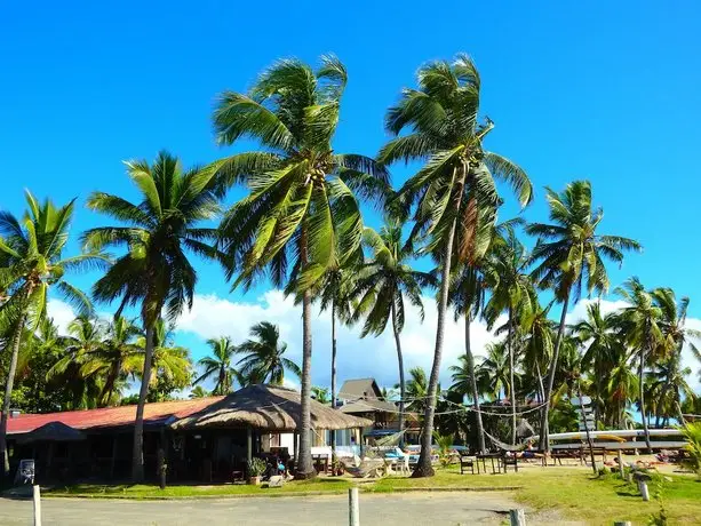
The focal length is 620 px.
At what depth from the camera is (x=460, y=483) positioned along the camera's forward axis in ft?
62.1

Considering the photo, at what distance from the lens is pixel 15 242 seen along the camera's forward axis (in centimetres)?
2605

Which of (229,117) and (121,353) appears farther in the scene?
(121,353)

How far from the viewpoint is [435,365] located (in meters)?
21.5

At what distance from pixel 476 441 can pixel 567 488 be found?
2511cm

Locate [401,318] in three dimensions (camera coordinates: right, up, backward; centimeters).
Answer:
(286, -308, -3450)

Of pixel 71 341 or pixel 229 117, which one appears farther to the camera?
pixel 71 341

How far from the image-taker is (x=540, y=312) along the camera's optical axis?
41.3 meters

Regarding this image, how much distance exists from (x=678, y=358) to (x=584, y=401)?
25.6 m

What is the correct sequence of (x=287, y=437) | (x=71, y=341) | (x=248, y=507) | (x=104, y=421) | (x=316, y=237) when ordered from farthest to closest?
(x=71, y=341) → (x=287, y=437) → (x=104, y=421) → (x=316, y=237) → (x=248, y=507)

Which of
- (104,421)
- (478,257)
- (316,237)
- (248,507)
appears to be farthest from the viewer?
(104,421)

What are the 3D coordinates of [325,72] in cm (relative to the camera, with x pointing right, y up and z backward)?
(-87, 661, -2156)

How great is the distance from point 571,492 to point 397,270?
62.5ft

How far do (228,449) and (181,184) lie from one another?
12.0 metres

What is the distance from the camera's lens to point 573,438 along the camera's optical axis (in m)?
41.4

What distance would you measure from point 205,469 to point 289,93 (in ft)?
46.9

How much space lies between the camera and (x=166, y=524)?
1327 centimetres

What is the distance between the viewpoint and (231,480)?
2286cm

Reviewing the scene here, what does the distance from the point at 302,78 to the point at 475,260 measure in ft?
29.9

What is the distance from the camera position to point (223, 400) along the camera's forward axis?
24891 mm

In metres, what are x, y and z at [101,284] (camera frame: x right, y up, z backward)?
(-9.42, -0.80, -23.47)

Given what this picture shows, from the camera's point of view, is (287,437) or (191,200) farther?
(287,437)

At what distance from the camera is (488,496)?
54.3 ft
